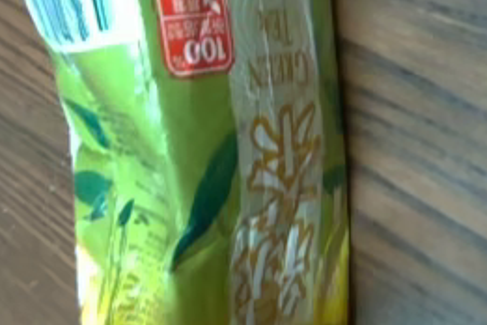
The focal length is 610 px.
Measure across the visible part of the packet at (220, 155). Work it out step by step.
Physical span ≈ 5.3 cm
Edges: (75, 172), (342, 141)
Span in the image = √((342 − 75)² + (172 − 141)²) = 269 px
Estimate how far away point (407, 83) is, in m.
0.12
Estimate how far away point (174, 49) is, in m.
0.09
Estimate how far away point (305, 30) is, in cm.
11.4
